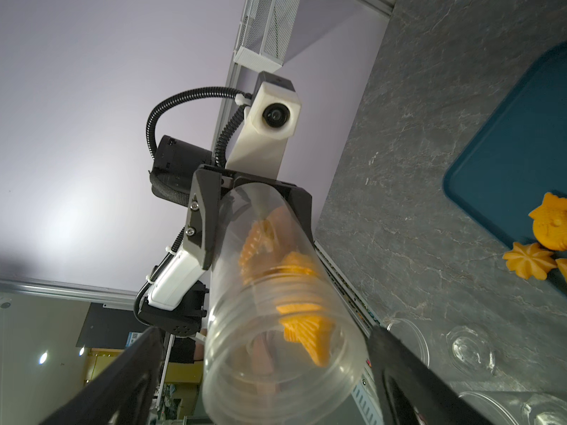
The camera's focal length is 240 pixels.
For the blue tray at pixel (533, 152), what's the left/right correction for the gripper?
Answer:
345 millimetres right
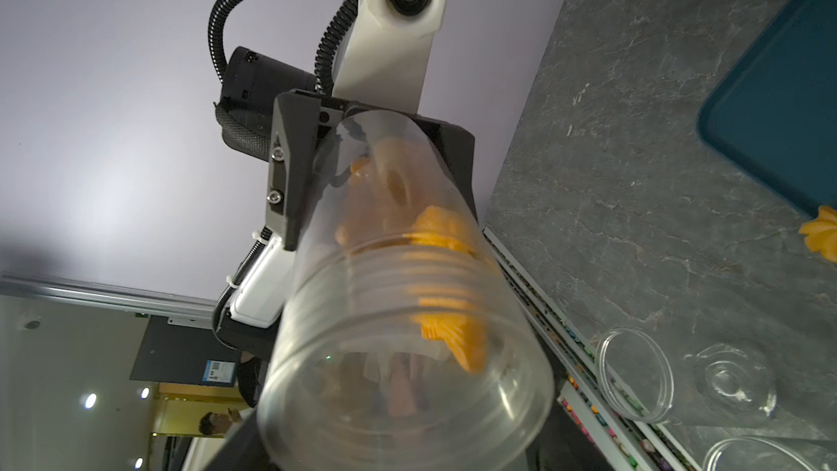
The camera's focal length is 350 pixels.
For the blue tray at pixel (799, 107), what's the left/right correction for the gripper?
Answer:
337 millimetres right
